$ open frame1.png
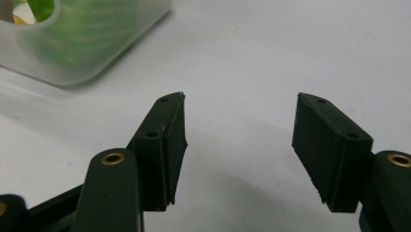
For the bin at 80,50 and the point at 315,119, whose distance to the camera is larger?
The bin at 80,50.
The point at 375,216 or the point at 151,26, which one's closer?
The point at 375,216.
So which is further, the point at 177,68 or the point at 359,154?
The point at 177,68.
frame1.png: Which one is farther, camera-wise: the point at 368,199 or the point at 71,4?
The point at 71,4.
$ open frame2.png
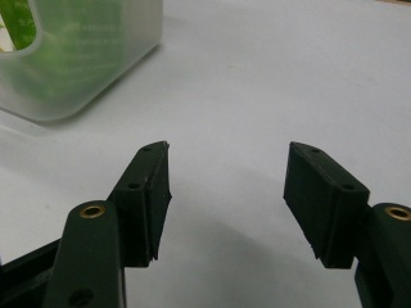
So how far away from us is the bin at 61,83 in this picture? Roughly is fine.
Roughly 0.15 metres.
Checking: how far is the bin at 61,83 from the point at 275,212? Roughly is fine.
Roughly 0.13 metres.
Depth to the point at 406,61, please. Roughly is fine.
Roughly 0.23 metres.
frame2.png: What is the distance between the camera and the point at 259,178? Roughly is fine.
Roughly 0.14 metres.
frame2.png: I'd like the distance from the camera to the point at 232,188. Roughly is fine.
Roughly 0.14 metres.
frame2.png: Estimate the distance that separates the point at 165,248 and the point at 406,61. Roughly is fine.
Roughly 0.24 metres.
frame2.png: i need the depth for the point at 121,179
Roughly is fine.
Roughly 0.08 metres.
